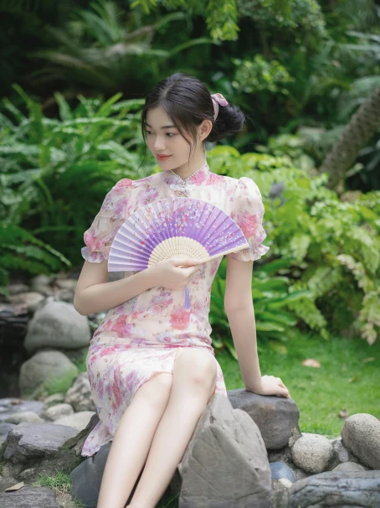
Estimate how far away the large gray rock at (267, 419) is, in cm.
294.9
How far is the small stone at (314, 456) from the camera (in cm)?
293.8
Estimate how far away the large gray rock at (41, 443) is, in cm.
302.9
